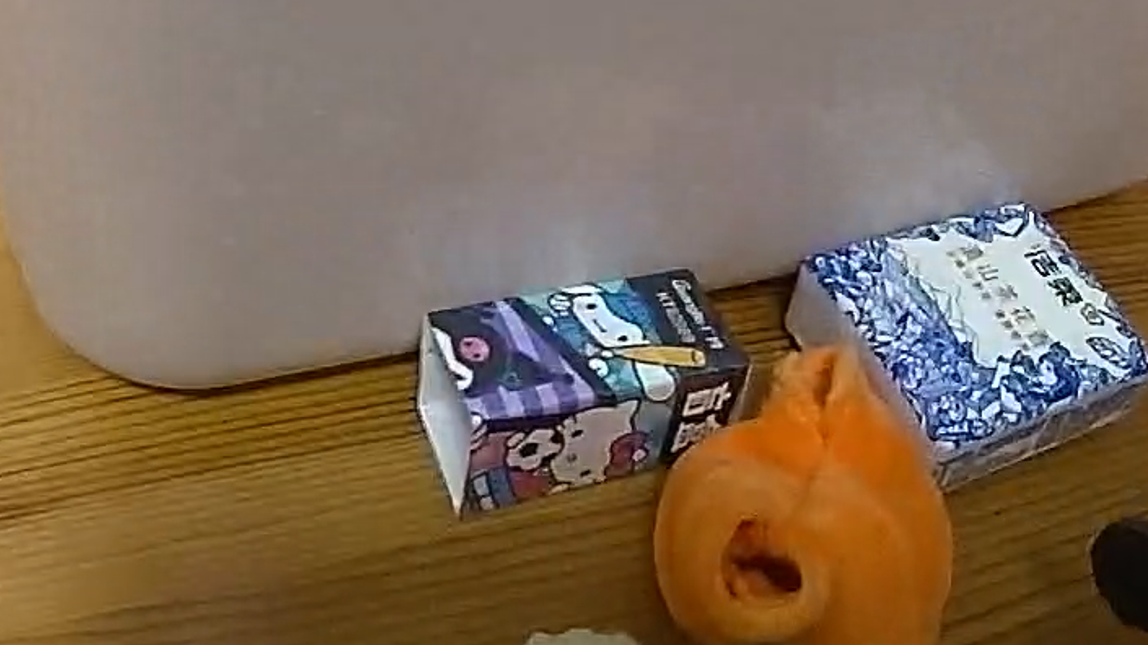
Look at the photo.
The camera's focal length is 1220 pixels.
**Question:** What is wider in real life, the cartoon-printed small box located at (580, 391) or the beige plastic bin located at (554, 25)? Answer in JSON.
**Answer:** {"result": "beige plastic bin"}

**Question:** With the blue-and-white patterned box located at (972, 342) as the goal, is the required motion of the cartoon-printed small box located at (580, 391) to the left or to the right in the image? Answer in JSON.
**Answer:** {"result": "right"}

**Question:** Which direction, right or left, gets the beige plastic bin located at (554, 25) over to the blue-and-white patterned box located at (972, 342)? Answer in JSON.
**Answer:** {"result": "right"}

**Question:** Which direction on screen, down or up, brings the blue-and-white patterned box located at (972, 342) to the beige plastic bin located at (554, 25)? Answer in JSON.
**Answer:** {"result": "up"}

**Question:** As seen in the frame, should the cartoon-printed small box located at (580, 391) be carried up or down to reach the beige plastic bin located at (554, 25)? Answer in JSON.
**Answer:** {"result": "up"}

